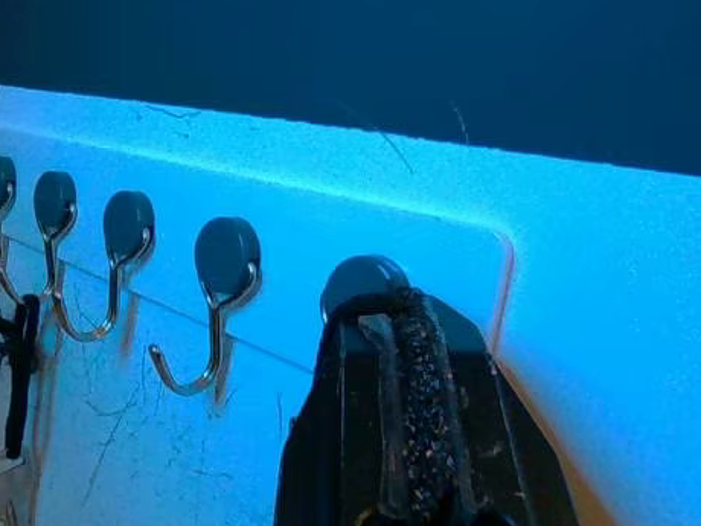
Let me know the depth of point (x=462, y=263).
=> 11.5 centimeters
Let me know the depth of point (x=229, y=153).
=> 15.6 centimeters
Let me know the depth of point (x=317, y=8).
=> 14.2 centimeters
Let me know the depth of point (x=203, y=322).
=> 15.8 centimeters
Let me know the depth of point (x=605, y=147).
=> 10.4 centimeters
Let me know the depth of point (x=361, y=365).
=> 8.1 centimeters
